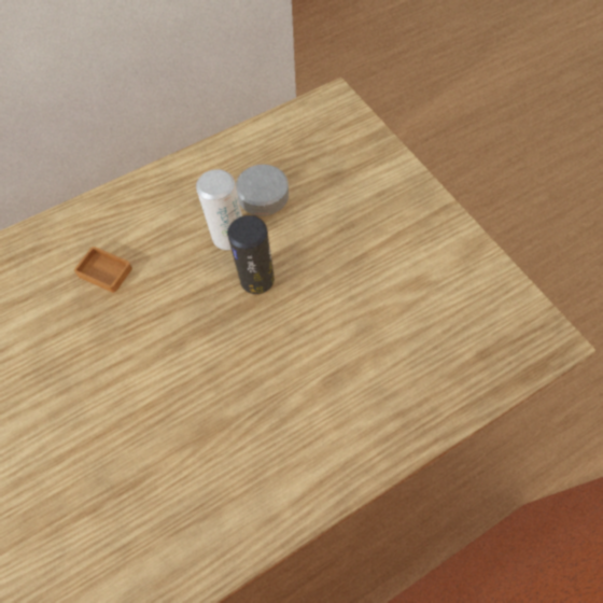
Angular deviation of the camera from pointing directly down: 27°
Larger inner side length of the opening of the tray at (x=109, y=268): 6 centimetres
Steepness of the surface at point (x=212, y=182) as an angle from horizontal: 0°
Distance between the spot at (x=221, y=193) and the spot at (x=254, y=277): 12 centimetres
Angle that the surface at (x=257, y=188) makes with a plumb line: 90°
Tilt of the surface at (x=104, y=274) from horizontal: 0°
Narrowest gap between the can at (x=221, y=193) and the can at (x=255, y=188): 3 centimetres
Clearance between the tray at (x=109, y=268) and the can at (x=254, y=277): 17 centimetres
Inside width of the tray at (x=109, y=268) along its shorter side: 4 centimetres
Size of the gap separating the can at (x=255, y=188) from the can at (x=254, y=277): 9 centimetres
